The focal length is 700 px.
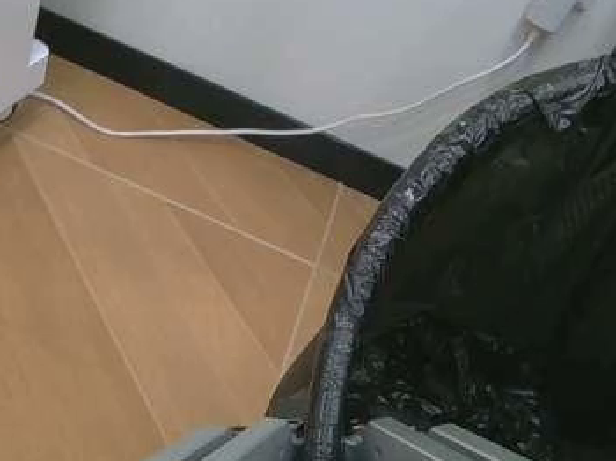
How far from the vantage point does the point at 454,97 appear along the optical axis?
95.3 cm

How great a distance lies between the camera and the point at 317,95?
0.984 m

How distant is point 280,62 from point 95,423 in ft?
1.928

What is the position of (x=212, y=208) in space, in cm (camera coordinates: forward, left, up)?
(86.1, 12.0, 2.7)

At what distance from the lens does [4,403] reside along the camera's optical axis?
0.533 m

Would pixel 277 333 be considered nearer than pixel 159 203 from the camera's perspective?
Yes

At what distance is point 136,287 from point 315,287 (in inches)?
8.55

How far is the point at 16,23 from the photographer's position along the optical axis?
27.49 inches

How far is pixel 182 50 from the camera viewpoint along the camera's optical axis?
0.988m

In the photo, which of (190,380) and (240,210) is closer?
(190,380)

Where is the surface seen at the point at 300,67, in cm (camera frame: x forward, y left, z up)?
(97.0, 1.2, 22.5)

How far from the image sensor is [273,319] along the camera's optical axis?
74.2 cm

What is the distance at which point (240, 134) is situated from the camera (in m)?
1.005

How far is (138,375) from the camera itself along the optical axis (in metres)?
0.609

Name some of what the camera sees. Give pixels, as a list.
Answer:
- white cable (286,132)

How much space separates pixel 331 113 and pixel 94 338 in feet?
1.670

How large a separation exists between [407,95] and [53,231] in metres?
0.505

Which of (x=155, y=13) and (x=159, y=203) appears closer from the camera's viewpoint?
(x=159, y=203)
